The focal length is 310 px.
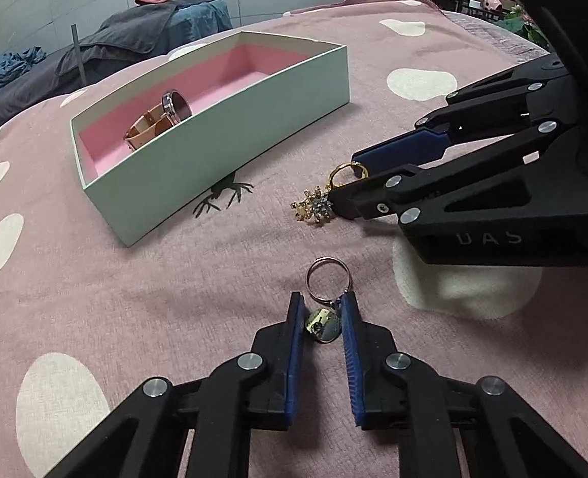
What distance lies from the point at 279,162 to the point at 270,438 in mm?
155

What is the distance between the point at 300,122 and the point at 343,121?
0.032 m

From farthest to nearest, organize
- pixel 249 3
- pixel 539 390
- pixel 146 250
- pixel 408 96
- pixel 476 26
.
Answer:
1. pixel 249 3
2. pixel 476 26
3. pixel 408 96
4. pixel 146 250
5. pixel 539 390

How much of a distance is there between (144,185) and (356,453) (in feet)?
0.520

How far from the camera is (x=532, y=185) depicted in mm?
60

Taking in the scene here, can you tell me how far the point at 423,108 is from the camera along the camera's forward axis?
20.7 centimetres

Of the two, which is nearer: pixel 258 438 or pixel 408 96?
pixel 258 438

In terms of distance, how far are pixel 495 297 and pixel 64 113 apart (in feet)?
1.665

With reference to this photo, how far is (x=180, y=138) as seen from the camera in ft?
0.510

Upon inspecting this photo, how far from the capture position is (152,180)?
6.20 inches

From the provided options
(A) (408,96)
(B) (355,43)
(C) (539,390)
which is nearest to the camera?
(C) (539,390)

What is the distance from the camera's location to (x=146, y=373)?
110 millimetres

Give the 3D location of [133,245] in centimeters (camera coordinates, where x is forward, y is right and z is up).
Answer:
(16.5, -9.4, -0.5)

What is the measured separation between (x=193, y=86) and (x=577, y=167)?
31.5cm

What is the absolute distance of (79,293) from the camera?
0.464ft

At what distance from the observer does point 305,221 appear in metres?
0.155

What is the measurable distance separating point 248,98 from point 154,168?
6.7 centimetres

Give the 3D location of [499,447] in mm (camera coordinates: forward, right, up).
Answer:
(44, 41, -45)

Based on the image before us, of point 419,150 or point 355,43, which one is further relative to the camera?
point 355,43

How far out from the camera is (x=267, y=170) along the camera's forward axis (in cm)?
18.8

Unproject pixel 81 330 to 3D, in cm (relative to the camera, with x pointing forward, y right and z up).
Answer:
(12.4, -10.6, -4.6)

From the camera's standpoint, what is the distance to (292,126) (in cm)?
20.5

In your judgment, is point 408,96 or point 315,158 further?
point 408,96
